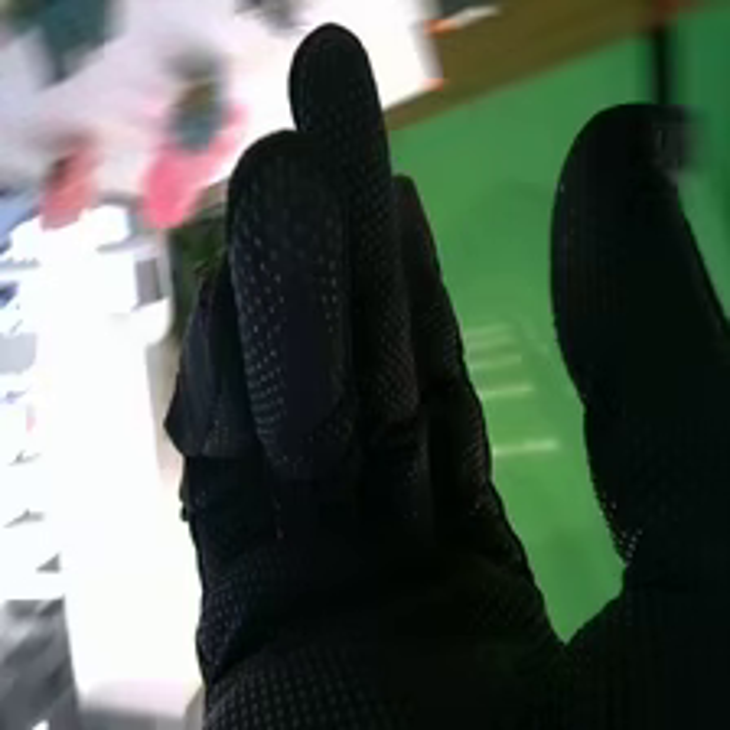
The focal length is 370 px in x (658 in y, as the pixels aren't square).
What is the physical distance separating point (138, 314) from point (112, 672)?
1.605m

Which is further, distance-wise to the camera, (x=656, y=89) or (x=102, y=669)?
(x=102, y=669)

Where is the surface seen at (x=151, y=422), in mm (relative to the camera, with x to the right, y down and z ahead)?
(-1579, 245, 2665)

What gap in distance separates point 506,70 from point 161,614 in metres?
3.202

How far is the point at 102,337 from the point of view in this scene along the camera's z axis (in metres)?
2.667

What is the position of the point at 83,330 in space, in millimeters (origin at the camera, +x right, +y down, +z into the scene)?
(-2100, -130, 2685)

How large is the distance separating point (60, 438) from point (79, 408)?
0.750ft

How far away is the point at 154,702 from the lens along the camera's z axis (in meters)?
2.785

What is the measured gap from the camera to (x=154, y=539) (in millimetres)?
2721

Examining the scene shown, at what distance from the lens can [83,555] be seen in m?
2.818

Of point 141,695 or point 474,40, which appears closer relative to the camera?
point 474,40

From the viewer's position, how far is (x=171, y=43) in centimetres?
19.5

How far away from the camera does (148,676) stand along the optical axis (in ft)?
9.136

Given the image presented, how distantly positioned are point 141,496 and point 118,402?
16.74 inches

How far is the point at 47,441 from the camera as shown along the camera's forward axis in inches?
110.11

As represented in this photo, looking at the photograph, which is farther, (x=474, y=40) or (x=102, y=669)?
(x=102, y=669)

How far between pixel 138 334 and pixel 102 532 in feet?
3.063

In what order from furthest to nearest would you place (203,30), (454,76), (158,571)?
1. (158,571)
2. (454,76)
3. (203,30)

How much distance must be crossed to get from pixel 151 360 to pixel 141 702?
149.4 centimetres

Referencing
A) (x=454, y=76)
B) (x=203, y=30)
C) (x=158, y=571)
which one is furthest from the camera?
(x=158, y=571)

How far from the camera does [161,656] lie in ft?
9.052

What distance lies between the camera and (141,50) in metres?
0.193

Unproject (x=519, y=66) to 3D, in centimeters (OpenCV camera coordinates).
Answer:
(11.6, -12.8, 28.1)
